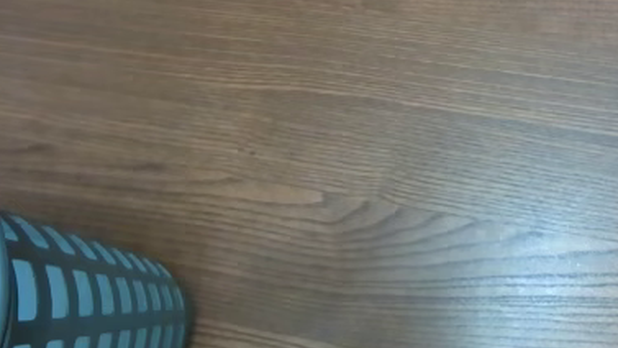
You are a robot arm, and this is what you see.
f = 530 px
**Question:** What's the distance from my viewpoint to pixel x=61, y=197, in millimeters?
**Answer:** 515mm

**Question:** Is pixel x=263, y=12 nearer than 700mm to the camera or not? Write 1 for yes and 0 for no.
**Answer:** 1

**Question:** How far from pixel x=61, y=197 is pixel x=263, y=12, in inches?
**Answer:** 9.7in

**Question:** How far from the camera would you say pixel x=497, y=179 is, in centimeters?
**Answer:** 43.5cm

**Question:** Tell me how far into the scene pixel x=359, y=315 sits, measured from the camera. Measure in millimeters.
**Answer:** 436mm

